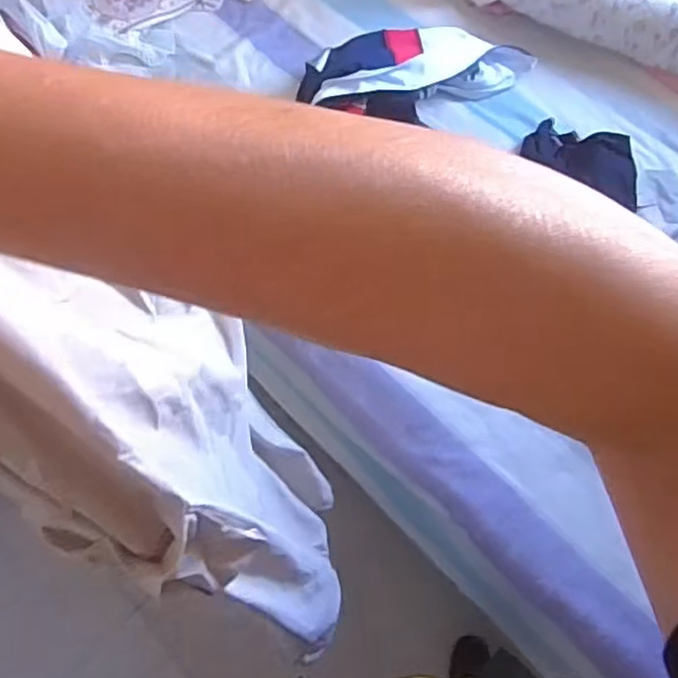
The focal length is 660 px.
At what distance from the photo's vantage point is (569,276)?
152 mm

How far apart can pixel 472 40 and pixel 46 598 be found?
131.2 cm

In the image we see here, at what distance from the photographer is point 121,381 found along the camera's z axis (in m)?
0.417

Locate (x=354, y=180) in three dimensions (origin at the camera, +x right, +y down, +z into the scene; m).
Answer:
(0.004, -0.036, 0.144)

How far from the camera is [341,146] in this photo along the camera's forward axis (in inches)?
5.79

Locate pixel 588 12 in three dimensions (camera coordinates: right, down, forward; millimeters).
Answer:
(480, -631, 1149)

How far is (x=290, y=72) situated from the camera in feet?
4.129

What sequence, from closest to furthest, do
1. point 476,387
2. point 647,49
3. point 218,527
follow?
1. point 476,387
2. point 218,527
3. point 647,49

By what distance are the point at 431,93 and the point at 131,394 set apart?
988 millimetres

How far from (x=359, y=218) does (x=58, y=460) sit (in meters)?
0.307

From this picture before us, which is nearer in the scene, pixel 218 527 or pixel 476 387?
pixel 476 387

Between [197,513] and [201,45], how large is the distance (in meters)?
1.072

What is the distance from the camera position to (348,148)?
147 millimetres

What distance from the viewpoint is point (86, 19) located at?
127.6 cm

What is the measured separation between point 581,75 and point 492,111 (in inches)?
9.16

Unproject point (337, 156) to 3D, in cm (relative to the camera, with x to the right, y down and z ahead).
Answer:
(0.0, -4.2, 14.5)

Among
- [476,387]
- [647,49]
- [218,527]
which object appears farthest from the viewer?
[647,49]

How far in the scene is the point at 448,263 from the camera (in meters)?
0.151

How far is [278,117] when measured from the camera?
0.150 m

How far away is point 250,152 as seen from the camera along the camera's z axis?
0.140 meters
